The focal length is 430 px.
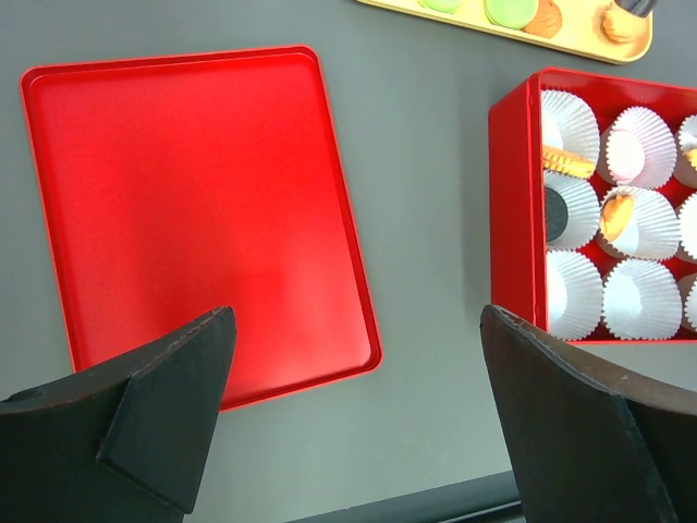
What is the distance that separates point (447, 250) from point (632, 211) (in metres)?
0.164

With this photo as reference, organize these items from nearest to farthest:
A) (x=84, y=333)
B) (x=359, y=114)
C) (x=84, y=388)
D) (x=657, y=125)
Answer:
(x=84, y=388)
(x=84, y=333)
(x=359, y=114)
(x=657, y=125)

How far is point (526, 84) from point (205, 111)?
234 mm

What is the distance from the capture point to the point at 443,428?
32.9 centimetres

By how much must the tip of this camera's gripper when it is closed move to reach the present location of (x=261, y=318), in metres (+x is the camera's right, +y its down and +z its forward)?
(-0.067, 0.021, 0.154)

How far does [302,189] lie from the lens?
31.7 cm

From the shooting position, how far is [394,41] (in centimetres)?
34.5

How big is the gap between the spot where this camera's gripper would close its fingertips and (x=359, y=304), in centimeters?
17.1

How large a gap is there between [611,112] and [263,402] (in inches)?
14.75

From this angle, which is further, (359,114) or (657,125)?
(657,125)

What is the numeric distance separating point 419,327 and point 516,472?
0.214 metres

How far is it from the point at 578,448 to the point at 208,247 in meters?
0.265

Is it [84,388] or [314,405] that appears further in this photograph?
[314,405]

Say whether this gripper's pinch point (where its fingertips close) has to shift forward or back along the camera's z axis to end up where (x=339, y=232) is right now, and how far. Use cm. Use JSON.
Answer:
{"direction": "forward", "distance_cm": 17.2}

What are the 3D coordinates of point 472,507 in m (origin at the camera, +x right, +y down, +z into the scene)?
(0.094, 0.195, 0.336)

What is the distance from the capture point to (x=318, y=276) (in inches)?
12.39

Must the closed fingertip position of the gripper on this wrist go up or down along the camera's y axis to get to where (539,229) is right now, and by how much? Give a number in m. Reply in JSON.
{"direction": "up", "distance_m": 0.042}

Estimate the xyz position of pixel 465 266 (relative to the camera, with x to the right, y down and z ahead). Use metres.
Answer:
(0.090, 0.003, 0.343)

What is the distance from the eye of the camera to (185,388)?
4.24 inches

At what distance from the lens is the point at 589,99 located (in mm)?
349

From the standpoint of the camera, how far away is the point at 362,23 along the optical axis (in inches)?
13.39

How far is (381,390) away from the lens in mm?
319

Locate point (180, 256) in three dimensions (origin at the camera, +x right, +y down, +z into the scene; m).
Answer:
(-0.121, -0.004, 0.294)

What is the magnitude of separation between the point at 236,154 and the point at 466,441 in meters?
0.281

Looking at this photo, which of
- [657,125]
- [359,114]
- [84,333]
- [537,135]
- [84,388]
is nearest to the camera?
[84,388]

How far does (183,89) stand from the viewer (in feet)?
0.996

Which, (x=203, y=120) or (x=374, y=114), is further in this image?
(x=374, y=114)
